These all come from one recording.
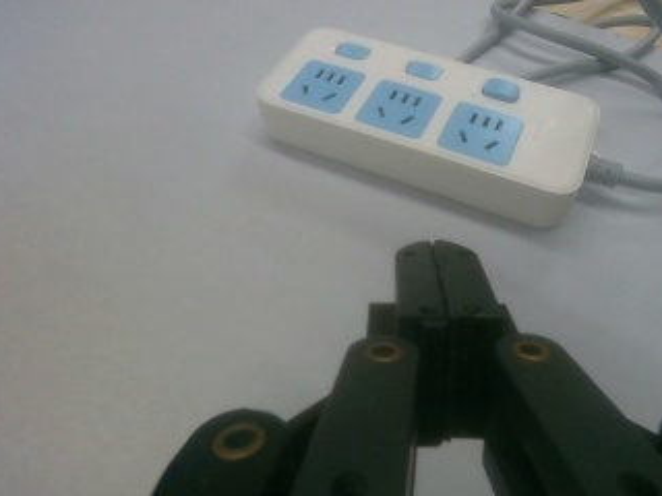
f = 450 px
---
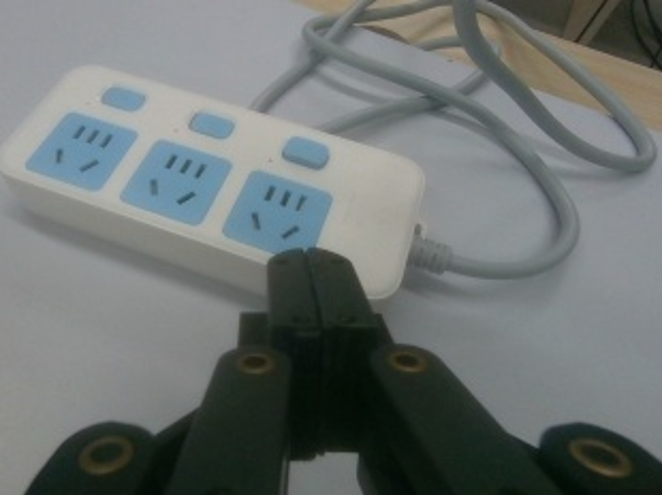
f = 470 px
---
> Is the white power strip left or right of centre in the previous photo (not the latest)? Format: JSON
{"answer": "right"}
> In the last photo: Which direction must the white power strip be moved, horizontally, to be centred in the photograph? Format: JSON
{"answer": "right"}
